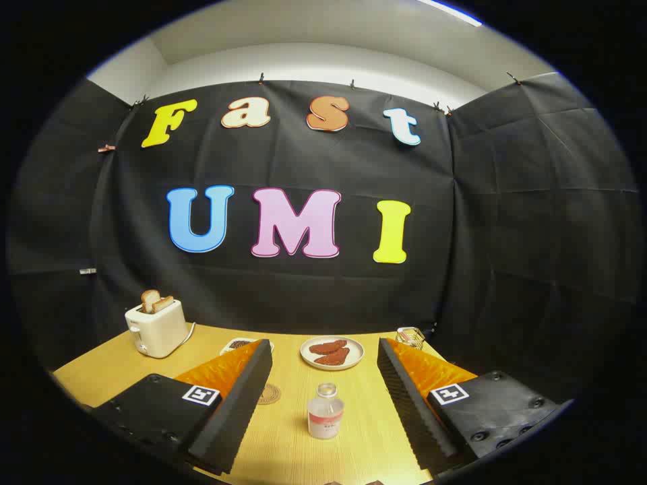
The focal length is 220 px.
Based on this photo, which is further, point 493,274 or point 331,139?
point 331,139

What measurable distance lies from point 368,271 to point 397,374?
81.5 cm

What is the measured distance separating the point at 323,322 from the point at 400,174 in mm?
824

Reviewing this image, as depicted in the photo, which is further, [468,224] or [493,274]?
[468,224]

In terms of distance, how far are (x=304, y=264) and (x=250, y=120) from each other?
31.60 inches

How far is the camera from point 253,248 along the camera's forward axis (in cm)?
84.1

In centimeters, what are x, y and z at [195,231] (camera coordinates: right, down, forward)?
(-53.4, -5.8, 81.6)

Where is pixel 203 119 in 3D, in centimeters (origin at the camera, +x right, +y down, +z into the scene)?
(-59.9, -71.2, 81.7)

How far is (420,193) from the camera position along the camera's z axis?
36.65 inches

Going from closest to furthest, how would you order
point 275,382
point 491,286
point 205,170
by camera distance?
point 275,382 < point 491,286 < point 205,170

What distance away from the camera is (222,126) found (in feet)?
2.725

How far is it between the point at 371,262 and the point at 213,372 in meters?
0.845

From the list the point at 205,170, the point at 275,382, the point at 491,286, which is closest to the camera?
the point at 275,382

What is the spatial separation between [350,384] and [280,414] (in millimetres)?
206

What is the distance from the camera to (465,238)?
89.8 centimetres

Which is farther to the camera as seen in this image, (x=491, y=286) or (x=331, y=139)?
(x=331, y=139)

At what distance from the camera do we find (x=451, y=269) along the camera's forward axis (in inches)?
36.83

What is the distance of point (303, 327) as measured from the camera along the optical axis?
85.8 cm

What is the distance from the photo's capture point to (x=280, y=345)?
2.137 ft

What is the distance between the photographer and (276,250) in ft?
2.793

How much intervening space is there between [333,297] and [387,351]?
2.548 feet

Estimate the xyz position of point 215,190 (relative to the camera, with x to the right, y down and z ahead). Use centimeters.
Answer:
(-45.3, -25.5, 82.7)

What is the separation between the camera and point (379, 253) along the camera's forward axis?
2.945 feet
